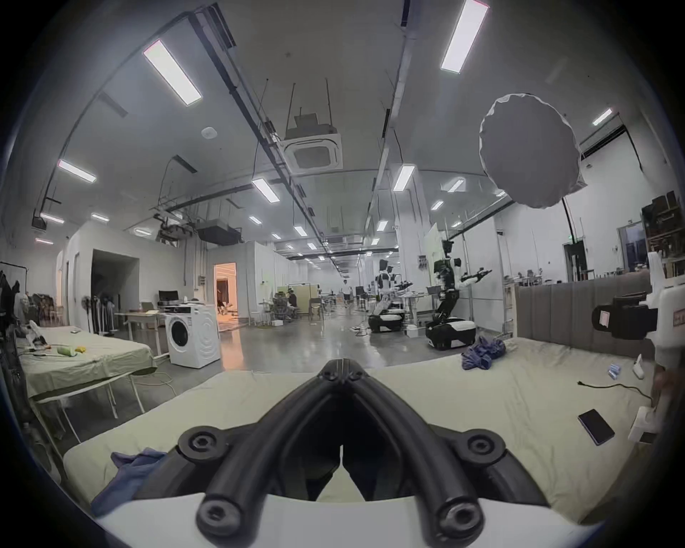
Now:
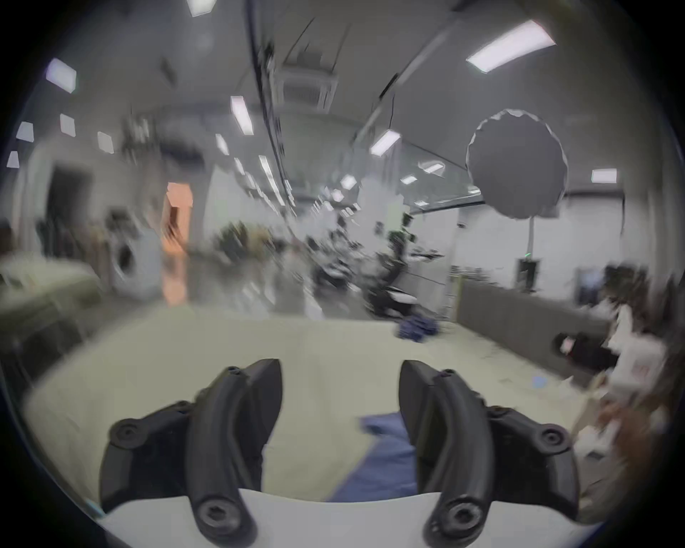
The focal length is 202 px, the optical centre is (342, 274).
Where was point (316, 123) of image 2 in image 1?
[335, 178]
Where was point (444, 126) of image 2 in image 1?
[450, 141]
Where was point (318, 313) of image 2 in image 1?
[380, 361]
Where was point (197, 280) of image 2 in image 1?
[254, 347]
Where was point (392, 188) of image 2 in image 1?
[425, 219]
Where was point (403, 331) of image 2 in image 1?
[468, 361]
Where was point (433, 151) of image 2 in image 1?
[450, 169]
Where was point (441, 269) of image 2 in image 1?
[494, 284]
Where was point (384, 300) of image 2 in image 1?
[445, 333]
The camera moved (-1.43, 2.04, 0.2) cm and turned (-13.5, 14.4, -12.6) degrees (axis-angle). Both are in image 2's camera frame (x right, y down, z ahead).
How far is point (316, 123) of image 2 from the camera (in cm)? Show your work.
In image 1: (335, 178)
Lens distortion: too large to triangulate
Estimated depth ≈ 580.9 cm
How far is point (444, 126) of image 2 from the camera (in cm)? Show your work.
In image 1: (450, 141)
Lens distortion: too large to triangulate
Estimated depth ≈ 461.5 cm
